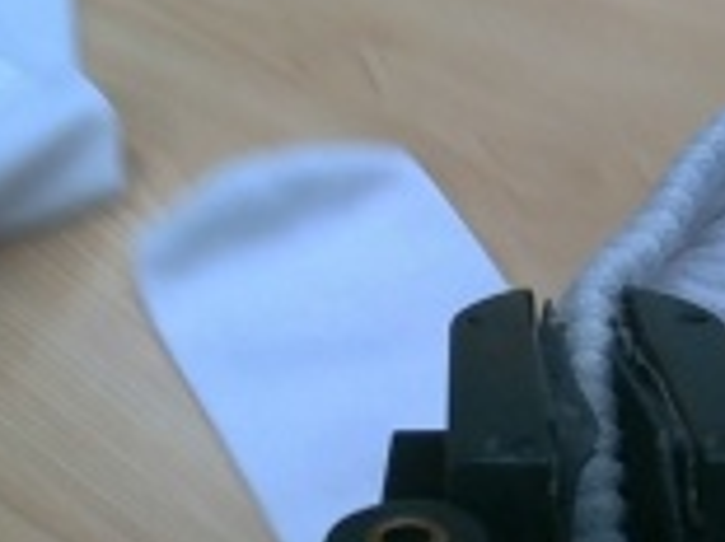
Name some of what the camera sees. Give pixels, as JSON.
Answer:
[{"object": "cuff", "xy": [685, 259]}]

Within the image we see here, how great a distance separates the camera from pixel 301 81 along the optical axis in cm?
31.6

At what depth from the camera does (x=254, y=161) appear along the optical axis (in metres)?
0.301

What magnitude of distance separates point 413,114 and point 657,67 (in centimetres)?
7.3

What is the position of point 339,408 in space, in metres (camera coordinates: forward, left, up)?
(0.257, 0.005, -0.035)

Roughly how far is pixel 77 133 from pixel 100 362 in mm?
69

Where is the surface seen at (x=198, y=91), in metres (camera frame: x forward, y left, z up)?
(0.321, 0.049, 0.055)

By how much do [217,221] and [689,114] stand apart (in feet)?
0.448

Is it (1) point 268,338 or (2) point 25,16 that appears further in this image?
(2) point 25,16

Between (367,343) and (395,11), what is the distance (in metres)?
0.117

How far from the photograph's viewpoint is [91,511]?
25.6 cm

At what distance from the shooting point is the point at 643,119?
28.6cm

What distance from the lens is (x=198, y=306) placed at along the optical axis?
0.278 metres

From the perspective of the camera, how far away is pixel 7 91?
325 mm

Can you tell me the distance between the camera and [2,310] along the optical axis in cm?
29.2

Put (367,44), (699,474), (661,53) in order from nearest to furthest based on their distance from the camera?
(699,474), (661,53), (367,44)

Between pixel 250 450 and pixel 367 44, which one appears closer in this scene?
pixel 250 450

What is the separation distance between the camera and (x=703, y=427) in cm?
7.4
